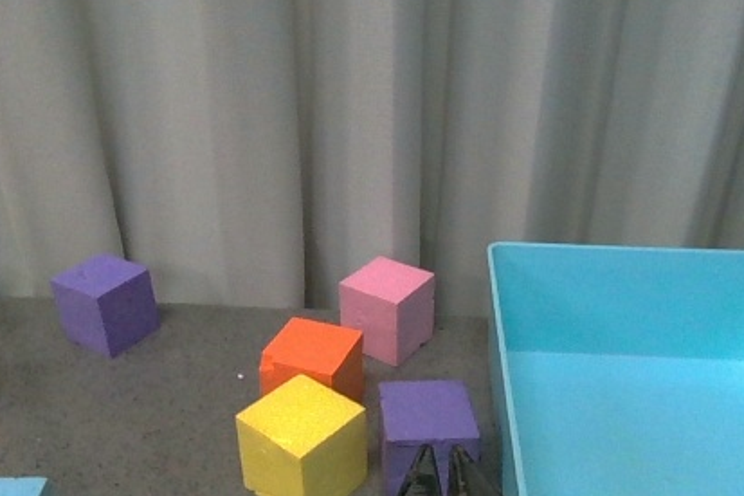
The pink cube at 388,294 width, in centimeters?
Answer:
About 8.1 cm
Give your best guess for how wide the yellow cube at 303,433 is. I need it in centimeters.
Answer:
About 9.2 cm
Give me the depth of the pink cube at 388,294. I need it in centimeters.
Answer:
About 59.2 cm
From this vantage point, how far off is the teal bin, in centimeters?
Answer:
About 51.3 cm
